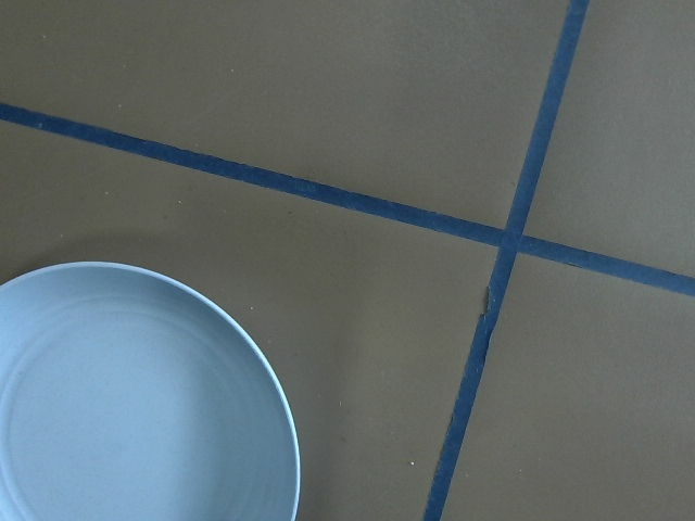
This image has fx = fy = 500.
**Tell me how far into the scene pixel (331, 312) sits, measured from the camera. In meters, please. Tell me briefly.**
Measured from the camera, pixel (331, 312) is 0.296 m away.

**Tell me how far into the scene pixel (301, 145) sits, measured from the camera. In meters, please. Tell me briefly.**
Measured from the camera, pixel (301, 145) is 0.291 m away.

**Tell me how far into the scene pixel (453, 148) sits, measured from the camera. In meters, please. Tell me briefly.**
Measured from the camera, pixel (453, 148) is 0.285 m away.

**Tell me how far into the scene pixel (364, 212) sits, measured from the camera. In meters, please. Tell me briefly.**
Measured from the camera, pixel (364, 212) is 0.291 m away.

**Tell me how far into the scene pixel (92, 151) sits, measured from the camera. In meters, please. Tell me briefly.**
Measured from the camera, pixel (92, 151) is 0.301 m away.

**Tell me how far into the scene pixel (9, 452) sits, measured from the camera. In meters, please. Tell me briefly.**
Measured from the camera, pixel (9, 452) is 0.303 m away.

